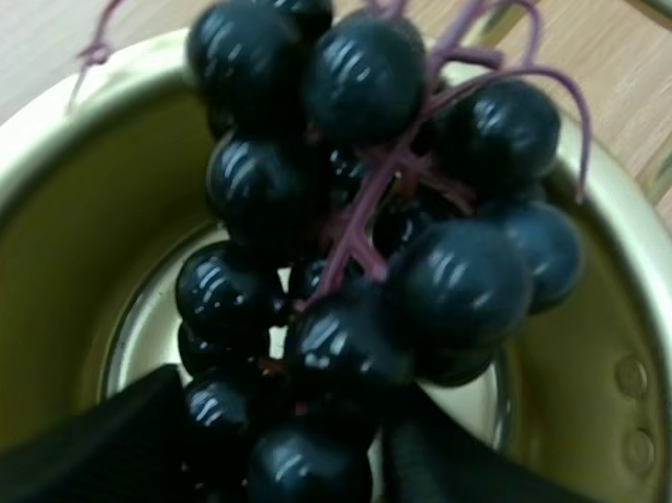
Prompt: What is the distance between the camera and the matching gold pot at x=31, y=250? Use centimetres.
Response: 12.3 cm

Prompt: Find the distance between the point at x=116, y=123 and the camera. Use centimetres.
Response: 11.8 cm

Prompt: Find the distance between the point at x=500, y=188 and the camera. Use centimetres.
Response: 9.2 cm

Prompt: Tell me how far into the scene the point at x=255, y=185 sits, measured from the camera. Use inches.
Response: 3.6 in

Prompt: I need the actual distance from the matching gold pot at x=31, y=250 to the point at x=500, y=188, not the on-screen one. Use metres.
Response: 0.101 m

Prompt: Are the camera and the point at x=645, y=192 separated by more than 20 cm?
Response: no

